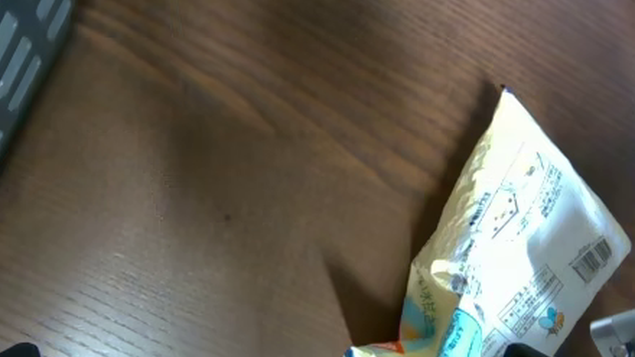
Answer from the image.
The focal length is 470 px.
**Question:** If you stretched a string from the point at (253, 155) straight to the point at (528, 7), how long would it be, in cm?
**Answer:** 21.4 centimeters.

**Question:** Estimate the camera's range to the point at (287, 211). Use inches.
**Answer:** 10.7 inches.

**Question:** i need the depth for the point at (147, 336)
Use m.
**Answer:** 0.241 meters.

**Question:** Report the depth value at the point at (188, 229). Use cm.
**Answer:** 25.4 centimeters.

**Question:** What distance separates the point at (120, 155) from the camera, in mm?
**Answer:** 248 millimeters.

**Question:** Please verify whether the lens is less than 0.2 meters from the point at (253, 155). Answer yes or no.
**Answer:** No.

